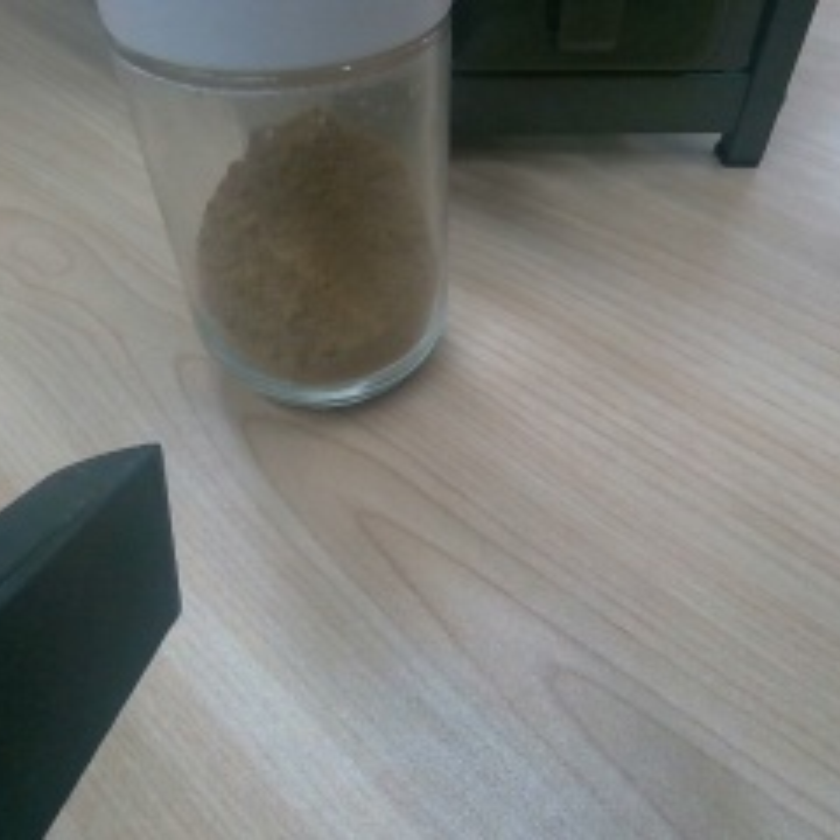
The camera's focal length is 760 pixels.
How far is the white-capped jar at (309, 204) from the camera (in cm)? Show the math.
True size ≈ 5.9 cm
Endpoints: (159, 204), (446, 204)
Size in the image = 446 - 159 = 287 px
Depth = focal length * true size / size in the image = 760 * 5.9 / 287 = 15.6 cm
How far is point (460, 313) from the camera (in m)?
0.211
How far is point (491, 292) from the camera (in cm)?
21.8
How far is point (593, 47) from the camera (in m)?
0.210
